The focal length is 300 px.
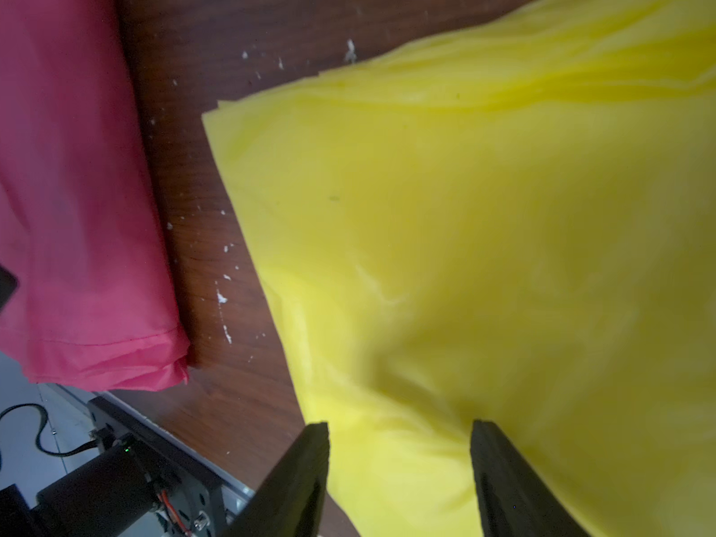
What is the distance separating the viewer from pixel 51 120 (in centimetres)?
16.0

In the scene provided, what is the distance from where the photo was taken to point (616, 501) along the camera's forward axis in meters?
0.08

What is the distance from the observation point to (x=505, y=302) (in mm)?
87

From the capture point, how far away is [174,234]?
0.19m

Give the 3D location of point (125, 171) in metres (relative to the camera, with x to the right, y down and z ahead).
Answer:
(-0.120, -0.047, 0.167)

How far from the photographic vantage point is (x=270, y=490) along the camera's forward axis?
75mm

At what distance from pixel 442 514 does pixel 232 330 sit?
0.14m

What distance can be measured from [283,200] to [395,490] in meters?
0.11

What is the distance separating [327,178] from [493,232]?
0.05m

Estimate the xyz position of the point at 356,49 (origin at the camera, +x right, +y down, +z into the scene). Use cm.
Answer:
(0.0, -7.1, 10.5)

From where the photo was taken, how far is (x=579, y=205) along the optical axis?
77 mm

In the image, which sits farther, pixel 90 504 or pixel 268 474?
pixel 90 504

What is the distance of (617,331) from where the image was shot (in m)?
0.08

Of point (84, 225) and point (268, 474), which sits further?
point (84, 225)

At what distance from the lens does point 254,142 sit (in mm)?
107

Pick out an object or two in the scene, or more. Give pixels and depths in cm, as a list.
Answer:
- pink folded raincoat [38,187]: 17.3 cm
- plain yellow raincoat [502,233]: 8.5 cm

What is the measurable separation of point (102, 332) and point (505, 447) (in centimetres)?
21.1

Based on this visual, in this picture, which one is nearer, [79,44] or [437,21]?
[437,21]
